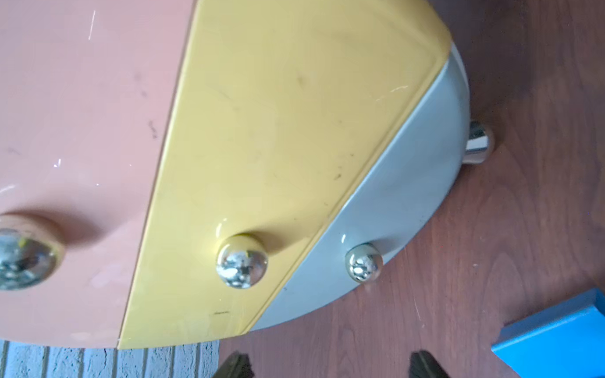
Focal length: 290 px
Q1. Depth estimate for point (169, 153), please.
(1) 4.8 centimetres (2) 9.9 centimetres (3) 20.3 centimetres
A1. 2

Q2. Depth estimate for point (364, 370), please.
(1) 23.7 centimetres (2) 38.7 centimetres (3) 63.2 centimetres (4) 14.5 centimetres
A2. 1

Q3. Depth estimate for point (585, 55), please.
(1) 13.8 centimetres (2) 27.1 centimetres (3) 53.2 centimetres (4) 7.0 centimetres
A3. 1

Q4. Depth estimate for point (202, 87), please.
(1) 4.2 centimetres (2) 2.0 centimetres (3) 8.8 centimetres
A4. 3

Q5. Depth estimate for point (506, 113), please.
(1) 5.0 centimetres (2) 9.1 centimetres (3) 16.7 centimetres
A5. 3

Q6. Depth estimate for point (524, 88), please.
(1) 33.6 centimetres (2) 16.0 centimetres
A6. 2

